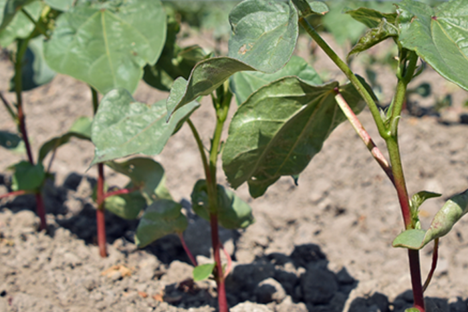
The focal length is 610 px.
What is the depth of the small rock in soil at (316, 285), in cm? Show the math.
Endpoints: (300, 285), (337, 285)
Actual size ~ 13.3 cm
Size in pixels = 337 - 300 = 37 px
Distance from the camera = focal length * actual size / size in pixels = 610 * 13.3 / 37 = 219.3 cm
